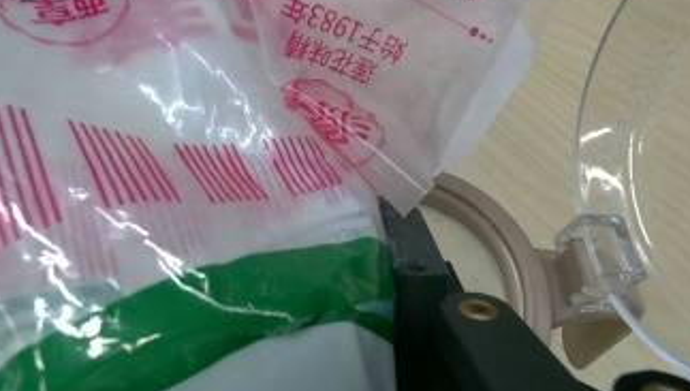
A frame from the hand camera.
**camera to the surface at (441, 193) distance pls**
0.133m

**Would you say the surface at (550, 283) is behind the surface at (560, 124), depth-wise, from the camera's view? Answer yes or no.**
no

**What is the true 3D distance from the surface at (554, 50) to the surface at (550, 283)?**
0.223m

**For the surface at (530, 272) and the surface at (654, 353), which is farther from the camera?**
the surface at (654, 353)

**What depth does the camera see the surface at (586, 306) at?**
0.115m

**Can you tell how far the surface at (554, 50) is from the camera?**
0.294m

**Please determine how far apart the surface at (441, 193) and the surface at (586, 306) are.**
0.046m

